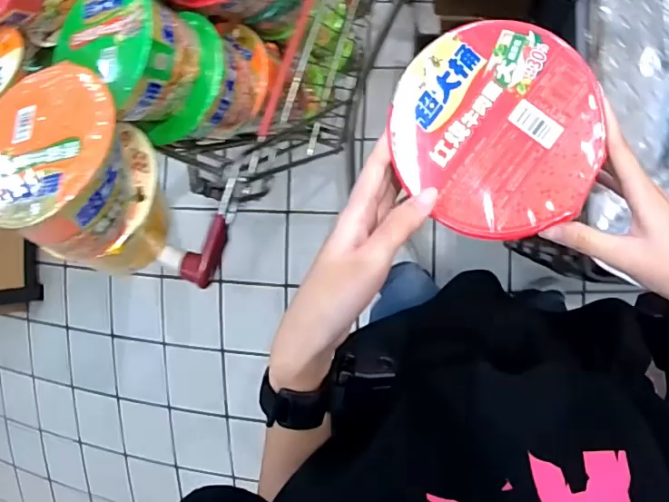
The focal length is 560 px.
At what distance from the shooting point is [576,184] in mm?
343

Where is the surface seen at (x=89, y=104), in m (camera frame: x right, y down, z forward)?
(-0.197, -0.105, 0.399)

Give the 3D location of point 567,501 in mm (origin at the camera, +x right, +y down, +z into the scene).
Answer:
(111, 134, 252)

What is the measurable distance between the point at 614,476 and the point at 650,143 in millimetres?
439

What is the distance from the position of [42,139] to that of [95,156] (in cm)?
6.3

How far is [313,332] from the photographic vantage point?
0.348 meters

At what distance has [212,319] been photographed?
65.63 inches

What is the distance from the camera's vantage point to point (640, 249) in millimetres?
321

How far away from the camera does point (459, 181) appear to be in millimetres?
367

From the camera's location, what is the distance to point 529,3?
3.448 ft

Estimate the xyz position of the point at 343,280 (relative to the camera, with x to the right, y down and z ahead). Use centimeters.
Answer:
(0.5, 1.8, 33.8)

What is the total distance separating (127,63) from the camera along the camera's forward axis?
1.534 feet

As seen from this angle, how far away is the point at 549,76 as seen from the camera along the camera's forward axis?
1.120 ft

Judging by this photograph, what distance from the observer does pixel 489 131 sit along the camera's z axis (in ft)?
1.171
